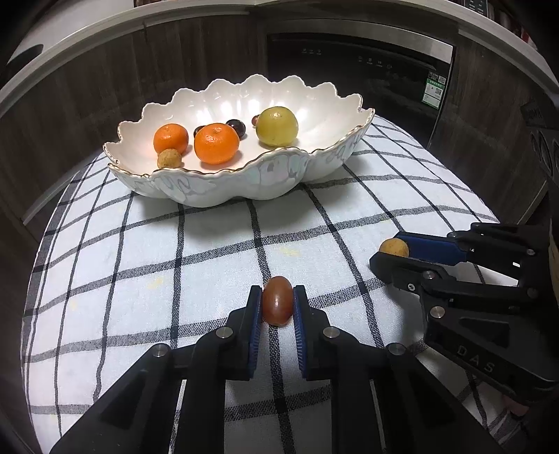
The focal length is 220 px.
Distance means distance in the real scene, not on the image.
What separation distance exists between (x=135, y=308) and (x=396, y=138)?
1.253ft

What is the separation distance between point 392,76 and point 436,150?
0.701 ft

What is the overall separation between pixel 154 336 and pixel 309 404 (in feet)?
0.331

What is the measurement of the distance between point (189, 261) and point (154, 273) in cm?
3.0

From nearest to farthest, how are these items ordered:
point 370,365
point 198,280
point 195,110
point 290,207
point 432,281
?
point 370,365, point 432,281, point 198,280, point 290,207, point 195,110

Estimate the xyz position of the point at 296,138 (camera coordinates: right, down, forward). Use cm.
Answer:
(2.4, -12.4, 24.8)

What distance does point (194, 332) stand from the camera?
0.375ft

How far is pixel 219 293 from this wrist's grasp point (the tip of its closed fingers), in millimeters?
37

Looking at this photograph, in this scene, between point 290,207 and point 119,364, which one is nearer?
point 119,364

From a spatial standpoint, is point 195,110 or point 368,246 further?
point 195,110

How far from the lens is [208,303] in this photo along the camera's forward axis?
127mm

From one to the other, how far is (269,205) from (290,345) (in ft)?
0.376

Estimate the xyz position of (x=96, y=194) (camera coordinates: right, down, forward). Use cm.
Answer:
(-23.4, -5.6, 20.1)

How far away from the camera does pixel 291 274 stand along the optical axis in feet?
0.462

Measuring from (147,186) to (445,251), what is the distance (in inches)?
8.26

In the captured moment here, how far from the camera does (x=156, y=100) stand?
0.472m

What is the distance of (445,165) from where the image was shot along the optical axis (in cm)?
38.9

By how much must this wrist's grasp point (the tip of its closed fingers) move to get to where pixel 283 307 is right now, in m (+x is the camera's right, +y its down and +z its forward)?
(0.003, 0.003, -0.019)

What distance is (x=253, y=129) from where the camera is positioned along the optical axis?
10.52 inches

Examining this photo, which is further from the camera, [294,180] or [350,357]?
[294,180]

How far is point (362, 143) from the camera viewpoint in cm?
25.4

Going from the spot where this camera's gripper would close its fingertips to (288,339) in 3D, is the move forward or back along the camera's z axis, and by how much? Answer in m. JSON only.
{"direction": "back", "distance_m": 0.018}

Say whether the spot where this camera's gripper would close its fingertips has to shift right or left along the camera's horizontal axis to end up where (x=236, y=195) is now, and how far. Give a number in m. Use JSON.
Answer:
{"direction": "left", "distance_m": 0.028}

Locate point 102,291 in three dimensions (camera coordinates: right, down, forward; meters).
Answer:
(-0.140, 0.043, 0.126)

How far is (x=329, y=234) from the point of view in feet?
0.533

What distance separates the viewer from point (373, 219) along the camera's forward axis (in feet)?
0.561

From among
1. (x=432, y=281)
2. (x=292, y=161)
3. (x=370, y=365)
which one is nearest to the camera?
(x=370, y=365)
